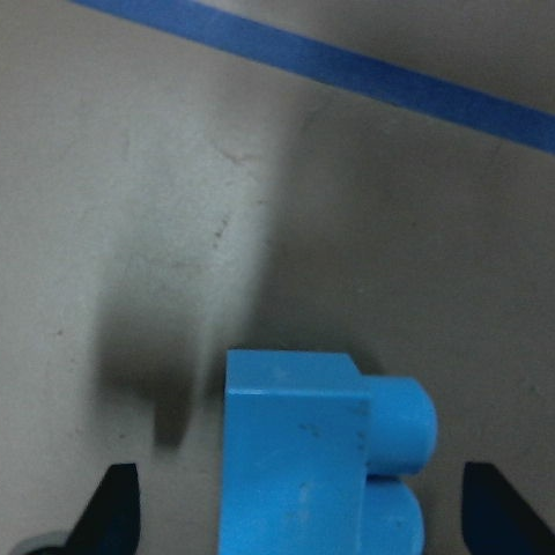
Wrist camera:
Query: Which direction along each gripper axis, and how far, to get the fingertips on the light-blue block near [323, 436]? A rough figure will do.
Result: 0.00 m right, 0.02 m up and 0.03 m back
